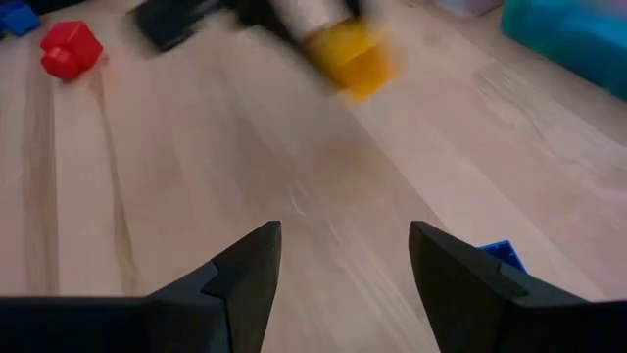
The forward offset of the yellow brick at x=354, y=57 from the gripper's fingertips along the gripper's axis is 3.6 in.
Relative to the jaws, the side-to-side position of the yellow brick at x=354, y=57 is 0.4 in to the right.
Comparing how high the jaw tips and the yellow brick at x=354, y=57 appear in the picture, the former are lower.
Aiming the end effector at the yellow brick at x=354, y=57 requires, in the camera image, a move up.
